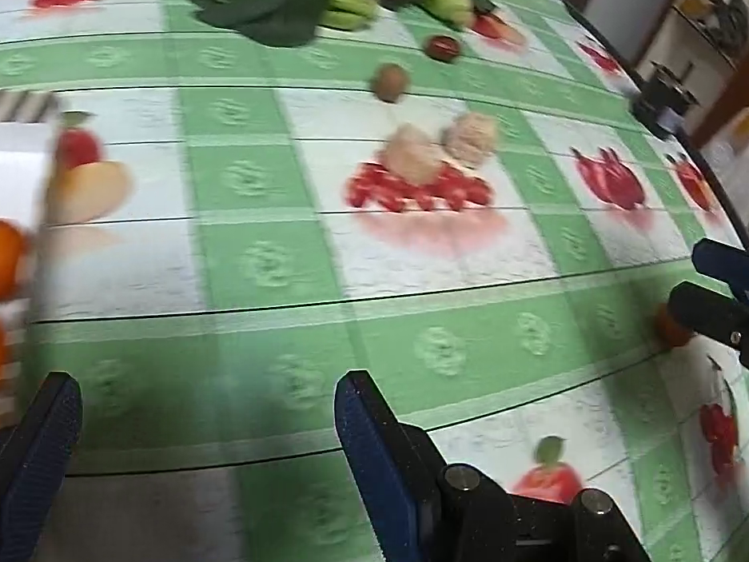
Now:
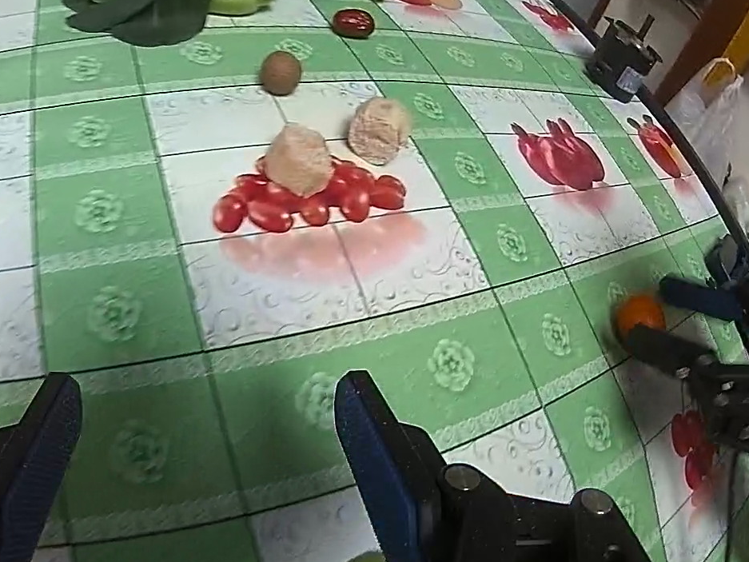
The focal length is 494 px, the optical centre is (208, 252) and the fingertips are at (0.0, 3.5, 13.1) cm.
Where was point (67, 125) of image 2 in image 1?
[209, 104]
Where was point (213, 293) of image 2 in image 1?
[349, 255]
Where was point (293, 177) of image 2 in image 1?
[410, 168]
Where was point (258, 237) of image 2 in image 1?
[382, 214]
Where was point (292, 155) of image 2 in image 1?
[410, 150]
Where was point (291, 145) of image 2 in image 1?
[408, 141]
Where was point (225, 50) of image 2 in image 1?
[339, 58]
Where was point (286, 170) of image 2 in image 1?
[405, 161]
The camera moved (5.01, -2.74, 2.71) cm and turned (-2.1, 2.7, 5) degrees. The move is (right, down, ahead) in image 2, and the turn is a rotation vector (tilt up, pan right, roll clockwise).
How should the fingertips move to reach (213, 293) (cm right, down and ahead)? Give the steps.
In image 1: (349, 255)
Lens distortion: small
Without the rotation = (349, 255) rotated by (2.1, -2.7, -5) degrees = (323, 226)
Parallax in x = 323 - 213 = 110 px
Pixels from centre = 323 - 208 = 115 px
Depth = (focal length × move right - pixels from centre × move ahead) / parallax = (494 × 5.01 - 115 × 2.71) / 110 = (2474.94 - 311.65) / 110 = 2163.29 / 110 = 19.7 cm
Right of the camera = (x - centre x) × depth / focal length = (213 - 208) × 19.7 / 494 = 0.2 cm
Down from the camera = (y - centre y) × depth / focal length = (293 - 252) × 19.7 / 494 = 1.6 cm
Offset = (right, down, depth) - fingertips = (0.2, 1.6, 19.7) - (0.0, 3.5, 13.1) = (0.2, -1.9, 6.6) cm
If I closed now, would that point be between the fingertips? no
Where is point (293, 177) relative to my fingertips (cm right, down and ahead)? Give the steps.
In image 1: (410, 168)
Lens distortion: too large to triangulate
Depth ≈ 21.1 cm
Right of the camera = (x - centre x) × depth / focal length = (293 - 208) × 21.1 / 494 = 3.6 cm
Down from the camera = (y - centre y) × depth / focal length = (177 - 252) × 21.1 / 494 = -3.2 cm
Offset = (right, down, depth) - fingertips = (3.6, -3.2, 21.1) - (0.0, 3.5, 13.1) = (3.6, -6.7, 8.0) cm
If I closed now, would that point be between the fingertips? no
